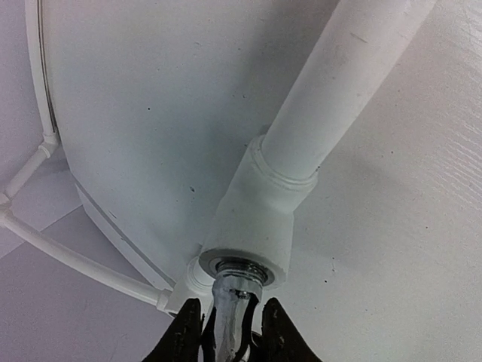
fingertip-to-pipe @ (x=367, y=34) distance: 4.1 inches
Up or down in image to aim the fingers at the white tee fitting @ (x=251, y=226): up
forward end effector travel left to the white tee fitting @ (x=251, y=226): 0.6 inches
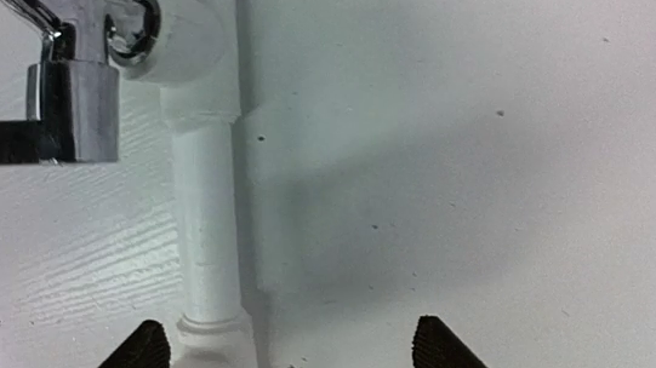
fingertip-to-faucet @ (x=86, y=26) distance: 4.0 inches
